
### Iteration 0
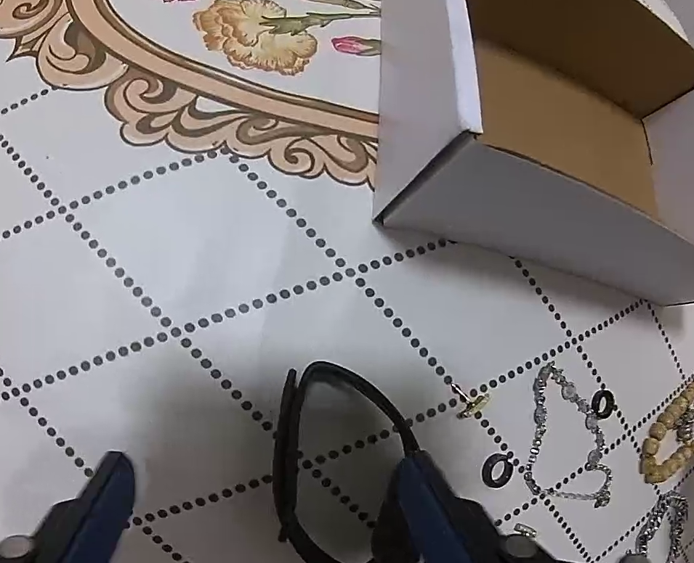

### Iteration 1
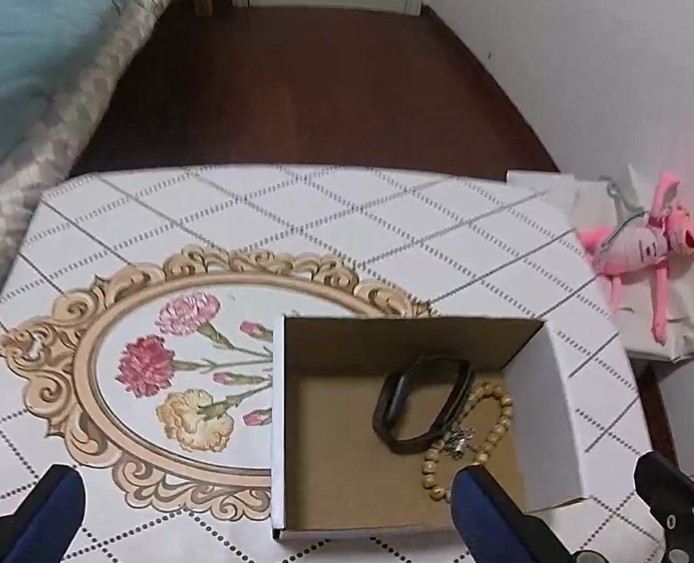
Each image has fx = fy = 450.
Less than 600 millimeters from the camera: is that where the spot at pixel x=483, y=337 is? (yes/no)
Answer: yes
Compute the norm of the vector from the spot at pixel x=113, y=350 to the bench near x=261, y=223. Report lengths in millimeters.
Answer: 168 millimeters
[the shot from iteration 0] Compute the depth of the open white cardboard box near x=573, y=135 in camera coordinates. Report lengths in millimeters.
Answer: 200 millimeters
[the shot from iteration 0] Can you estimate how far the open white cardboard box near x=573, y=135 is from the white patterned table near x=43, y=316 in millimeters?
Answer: 248 millimeters
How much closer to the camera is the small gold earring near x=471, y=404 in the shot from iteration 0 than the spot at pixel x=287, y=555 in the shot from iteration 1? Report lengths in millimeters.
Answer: 69 millimeters
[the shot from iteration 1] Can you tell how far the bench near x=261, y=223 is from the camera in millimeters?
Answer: 386 millimeters
